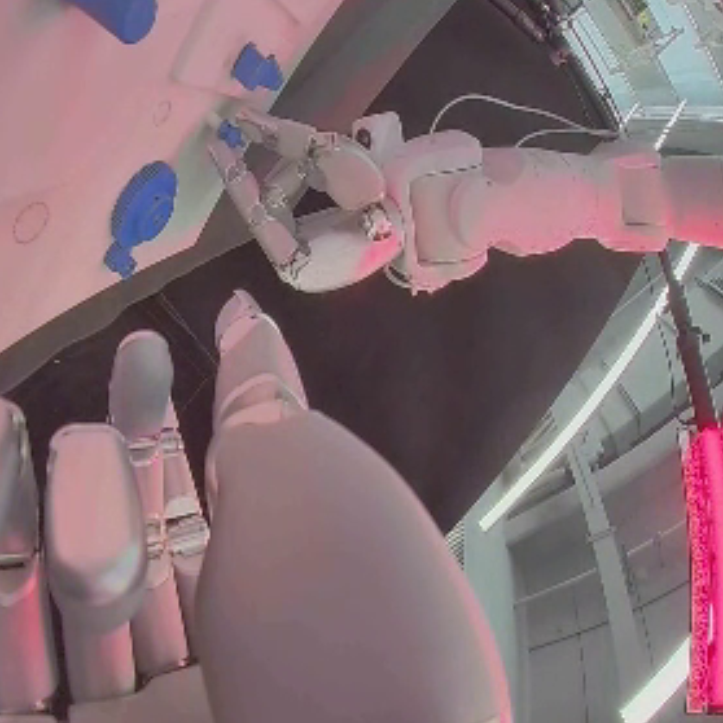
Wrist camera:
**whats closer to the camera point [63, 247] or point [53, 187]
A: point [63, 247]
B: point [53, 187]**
B

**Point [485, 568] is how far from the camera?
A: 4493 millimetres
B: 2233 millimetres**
B

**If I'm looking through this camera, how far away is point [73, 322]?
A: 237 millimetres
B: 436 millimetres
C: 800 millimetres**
A

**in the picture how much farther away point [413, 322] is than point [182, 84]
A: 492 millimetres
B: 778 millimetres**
B

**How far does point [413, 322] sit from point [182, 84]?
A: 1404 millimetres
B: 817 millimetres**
B

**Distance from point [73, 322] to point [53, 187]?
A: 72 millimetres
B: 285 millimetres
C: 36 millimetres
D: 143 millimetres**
D

